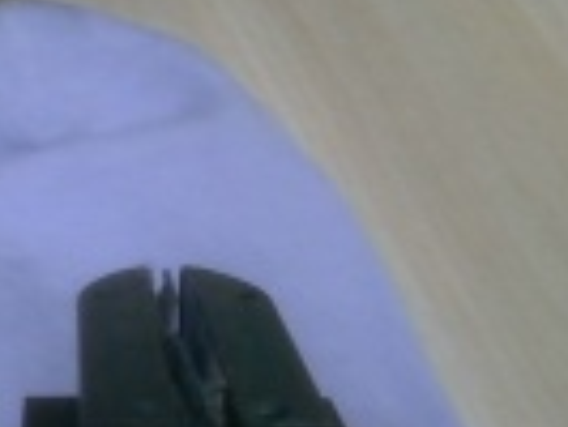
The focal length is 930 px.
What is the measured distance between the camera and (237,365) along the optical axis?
0.07m

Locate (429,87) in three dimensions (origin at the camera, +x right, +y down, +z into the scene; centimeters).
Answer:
(2.4, -2.1, 17.0)

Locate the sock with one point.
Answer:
(74, 283)

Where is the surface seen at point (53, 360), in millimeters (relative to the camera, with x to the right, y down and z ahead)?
(-30, 19, 119)

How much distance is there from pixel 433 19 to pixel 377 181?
0.04m

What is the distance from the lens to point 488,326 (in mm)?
148

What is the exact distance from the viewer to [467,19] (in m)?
0.18

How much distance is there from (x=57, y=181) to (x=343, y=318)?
48 mm

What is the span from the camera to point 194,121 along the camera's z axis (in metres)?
0.16

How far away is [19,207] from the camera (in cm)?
13.0

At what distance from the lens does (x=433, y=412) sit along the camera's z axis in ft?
0.46

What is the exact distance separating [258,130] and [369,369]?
0.04 meters

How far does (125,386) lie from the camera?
7.0 cm

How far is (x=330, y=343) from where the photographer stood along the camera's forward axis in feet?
0.47

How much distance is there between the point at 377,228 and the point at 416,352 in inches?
0.84
